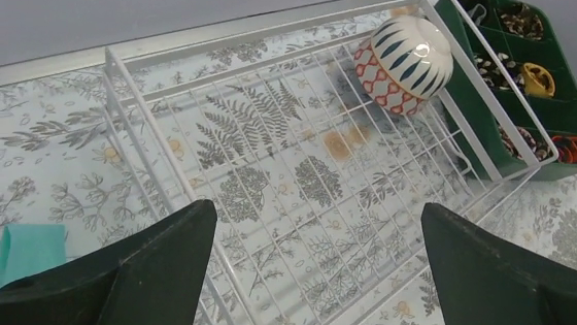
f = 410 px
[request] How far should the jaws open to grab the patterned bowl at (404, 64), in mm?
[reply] 111 millimeters
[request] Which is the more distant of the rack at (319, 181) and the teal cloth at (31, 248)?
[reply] The rack
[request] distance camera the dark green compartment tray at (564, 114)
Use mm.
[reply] 653 millimeters
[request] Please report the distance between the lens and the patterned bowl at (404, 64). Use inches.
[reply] 17.9 inches
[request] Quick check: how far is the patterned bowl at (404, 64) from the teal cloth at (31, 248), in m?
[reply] 0.389 meters
